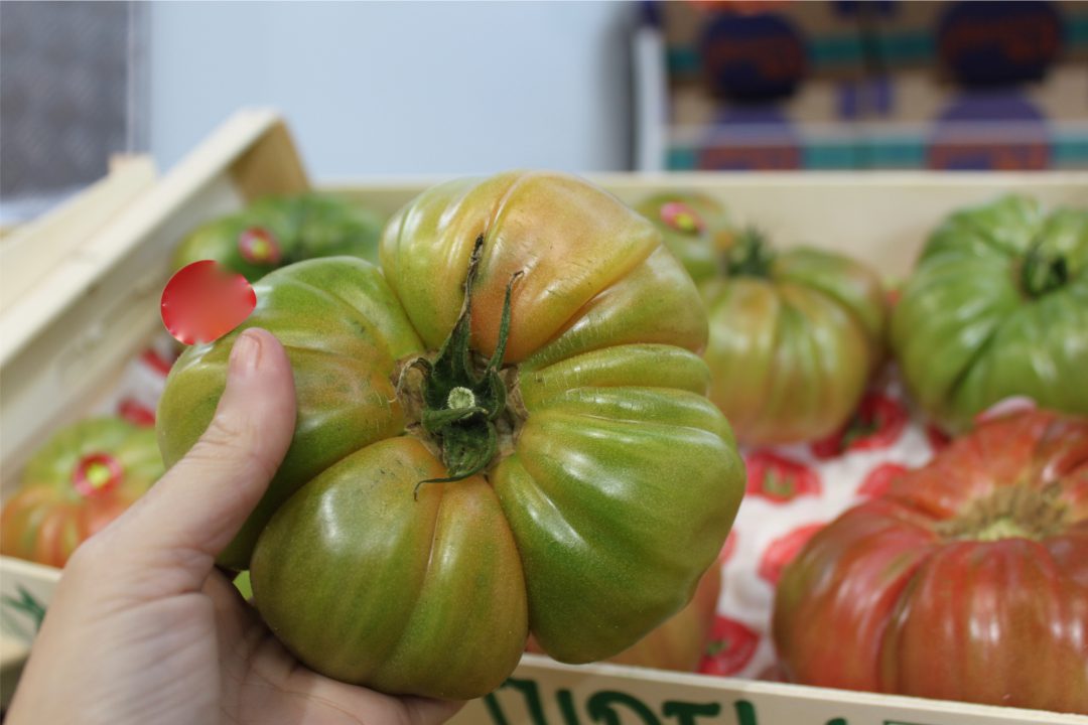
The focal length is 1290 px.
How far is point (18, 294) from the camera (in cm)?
51.3
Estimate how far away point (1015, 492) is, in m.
0.382
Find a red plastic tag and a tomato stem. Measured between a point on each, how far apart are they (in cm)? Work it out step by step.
Red plastic tag: at (206, 302), depth ≈ 29.5 cm
Tomato stem: at (463, 392), depth ≈ 28.5 cm
Gap across the image ≈ 6.3 cm
Depth gap = 29.5 - 28.5 = 1.0 cm
Total distance = √(gap across the image² + depth gap²) = √(6.3² + 1.0²) = 6.4 cm
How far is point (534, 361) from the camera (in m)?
0.294
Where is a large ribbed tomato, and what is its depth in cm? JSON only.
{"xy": [480, 438], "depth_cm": 28.7}
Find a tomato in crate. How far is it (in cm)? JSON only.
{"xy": [778, 324], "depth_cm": 49.4}
